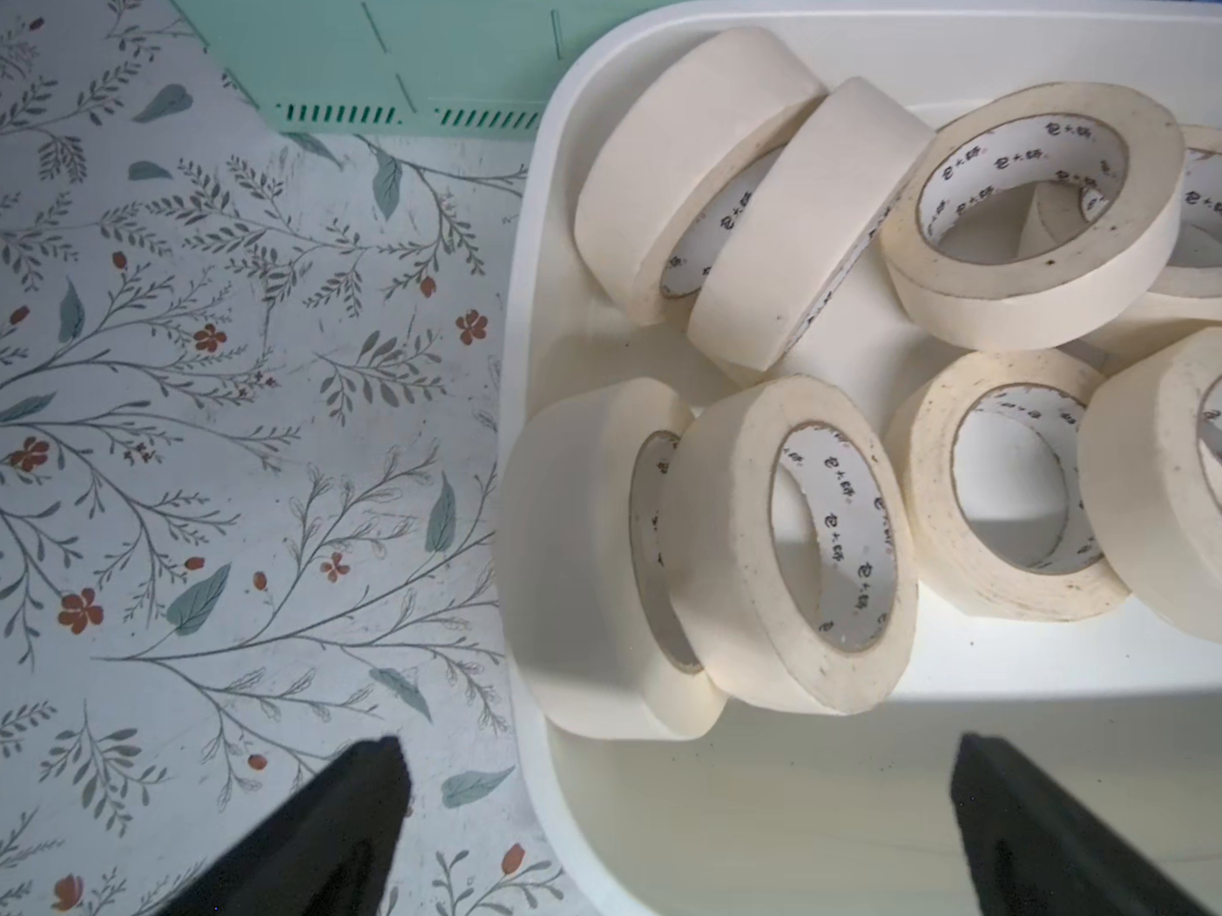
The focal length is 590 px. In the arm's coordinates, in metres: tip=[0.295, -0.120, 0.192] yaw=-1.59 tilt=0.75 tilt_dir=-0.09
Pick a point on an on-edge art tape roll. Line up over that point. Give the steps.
On-edge art tape roll: at (611, 667)
Going straight down, the gripper lands at: (655, 700)
Offset right in the image ≈ -0.012 m
Offset up in the image ≈ 0.010 m
Image right, in the arm's axes = (cos(yaw), sin(yaw)) = (cos(-1.59), sin(-1.59)) = (-0.019, -1.000)
Image up, in the arm's axes = (-sin(yaw), cos(yaw)) = (1.000, -0.019)
Move = offset right · image right + offset up · image up = -0.012 · (-0.019, -1.000) + 0.010 · (1.000, -0.019) = (0.010, 0.012) m
New position = tip + move = (0.295, -0.120) + (0.010, 0.012) = (0.305, -0.108) m
Distance to move = √(0.010² + 0.012²) = 0.016 m
Lined up to begin with (within 0.02 m)? 0.016 < 0.02, so yes
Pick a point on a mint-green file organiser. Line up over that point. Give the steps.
Mint-green file organiser: at (390, 50)
Going straight down, the gripper lands at: (655, 700)
Offset right in the image ≈ -0.121 m
Offset up in the image ≈ 0.256 m
Image right, in the arm's axes = (cos(yaw), sin(yaw)) = (cos(-1.59), sin(-1.59)) = (-0.019, -1.000)
Image up, in the arm's axes = (-sin(yaw), cos(yaw)) = (1.000, -0.019)
Move = offset right · image right + offset up · image up = -0.121 · (-0.019, -1.000) + 0.256 · (1.000, -0.019) = (0.258, 0.116) m
New position = tip + move = (0.295, -0.120) + (0.258, 0.116) = (0.553, -0.004) m
Distance to move = √(0.258² + 0.116²) = 0.283 m
Lined up to begin with (within 0.02 m)? 0.283 ≥ 0.02, so no
